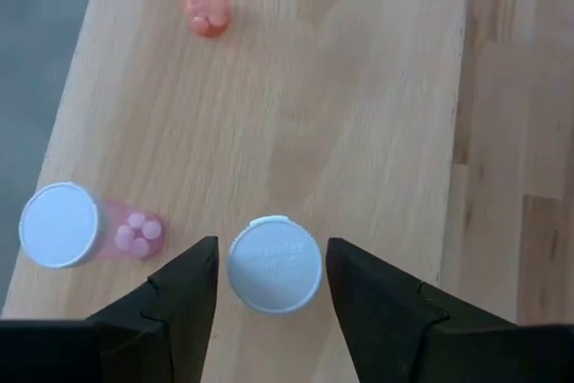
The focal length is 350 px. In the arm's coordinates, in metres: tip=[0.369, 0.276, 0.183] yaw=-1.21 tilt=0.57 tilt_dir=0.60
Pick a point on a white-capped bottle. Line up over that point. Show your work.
White-capped bottle: at (275, 264)
Spot straight below the gripper: (279, 254)
Gap right in the image: about 0.000 m
Gap up in the image: about -0.003 m
Image right, in the arm's axes = (cos(yaw), sin(yaw)) = (cos(-1.21), sin(-1.21)) = (0.353, -0.936)
Image up, in the arm's axes = (-sin(yaw), cos(yaw)) = (0.936, 0.353)
Move = gap right * image right + gap up * image up = 0.000 * (0.353, -0.936) + (-0.003) * (0.936, 0.353) = (-0.003, -0.001) m
Goal = tip + move = (0.369, 0.276) + (-0.003, -0.001) = (0.366, 0.275) m
Length of the move = sqrt((-0.003)^2 + (-0.001)^2) = 0.003 m
Lined up before the move (within 0.02 m)? 0.003 < 0.02, so yes
